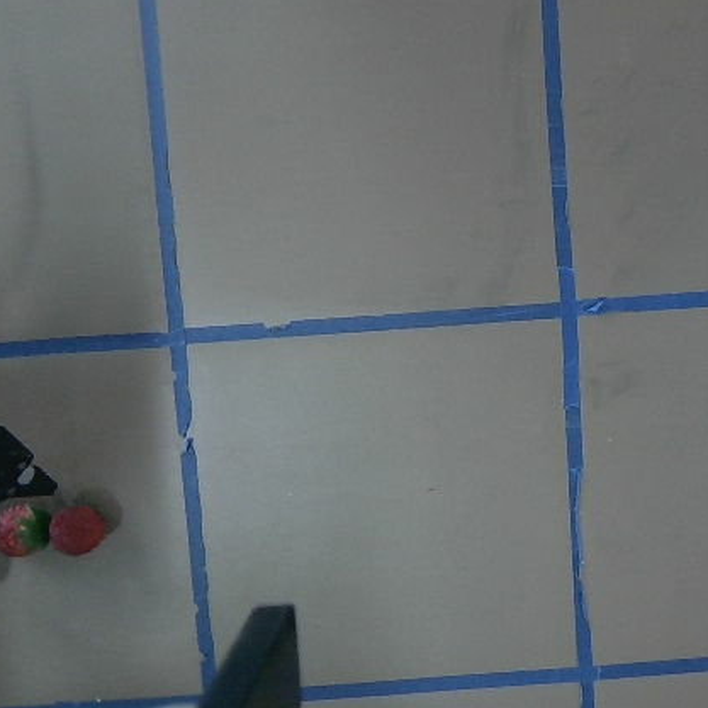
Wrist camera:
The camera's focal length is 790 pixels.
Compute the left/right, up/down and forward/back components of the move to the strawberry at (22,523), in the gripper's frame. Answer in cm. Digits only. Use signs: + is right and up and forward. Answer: (-28.5, -8.7, 30.1)
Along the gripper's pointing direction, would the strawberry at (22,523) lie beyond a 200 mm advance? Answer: Yes
